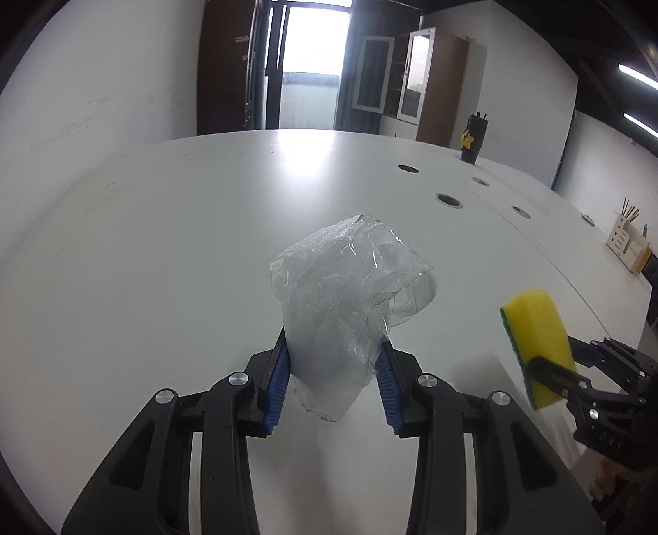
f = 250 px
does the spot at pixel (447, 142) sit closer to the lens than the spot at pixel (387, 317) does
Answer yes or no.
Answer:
No.
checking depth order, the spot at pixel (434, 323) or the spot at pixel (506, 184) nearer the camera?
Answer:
spot at pixel (434, 323)
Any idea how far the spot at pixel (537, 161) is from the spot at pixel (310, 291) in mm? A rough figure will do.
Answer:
3279
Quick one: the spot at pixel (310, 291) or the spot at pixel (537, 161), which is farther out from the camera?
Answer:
spot at pixel (537, 161)
